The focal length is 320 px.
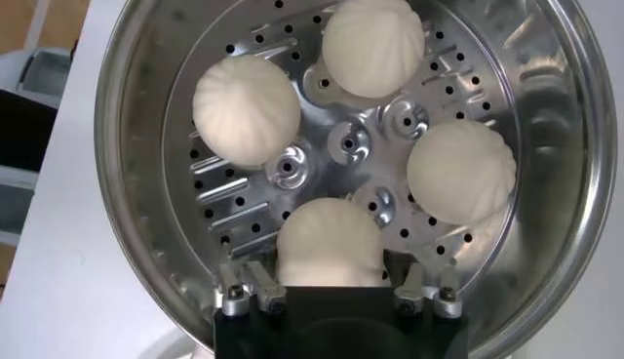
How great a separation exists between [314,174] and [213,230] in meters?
0.09

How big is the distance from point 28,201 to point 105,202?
0.96 metres

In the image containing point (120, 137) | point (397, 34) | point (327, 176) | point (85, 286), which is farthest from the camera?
point (85, 286)

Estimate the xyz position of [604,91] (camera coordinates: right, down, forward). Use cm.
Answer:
(17.1, -5.5, 19.0)

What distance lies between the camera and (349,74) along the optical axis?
0.23 m

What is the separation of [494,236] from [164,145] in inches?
10.15

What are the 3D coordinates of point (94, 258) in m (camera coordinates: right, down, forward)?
(-0.254, 0.085, 0.367)

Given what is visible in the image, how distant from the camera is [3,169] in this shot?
81.0cm

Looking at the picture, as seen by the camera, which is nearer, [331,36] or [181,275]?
[181,275]

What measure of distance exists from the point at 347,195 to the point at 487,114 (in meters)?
0.13

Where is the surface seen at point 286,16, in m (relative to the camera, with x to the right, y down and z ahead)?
(-0.024, -0.134, 0.258)

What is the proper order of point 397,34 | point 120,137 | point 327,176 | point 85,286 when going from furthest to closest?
point 85,286 → point 327,176 → point 397,34 → point 120,137

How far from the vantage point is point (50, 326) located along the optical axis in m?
0.35

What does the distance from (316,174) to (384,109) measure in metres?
0.07

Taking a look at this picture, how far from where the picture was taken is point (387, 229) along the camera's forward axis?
25.1 centimetres

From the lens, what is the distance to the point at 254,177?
0.806ft

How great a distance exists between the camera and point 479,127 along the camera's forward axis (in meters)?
0.23

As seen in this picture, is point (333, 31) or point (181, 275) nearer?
point (181, 275)

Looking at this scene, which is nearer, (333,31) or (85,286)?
(333,31)

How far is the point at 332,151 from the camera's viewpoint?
0.829 ft

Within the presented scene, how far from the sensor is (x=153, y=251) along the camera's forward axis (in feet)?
0.58

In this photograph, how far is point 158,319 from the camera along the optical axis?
0.36m

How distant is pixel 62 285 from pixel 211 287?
26.0cm
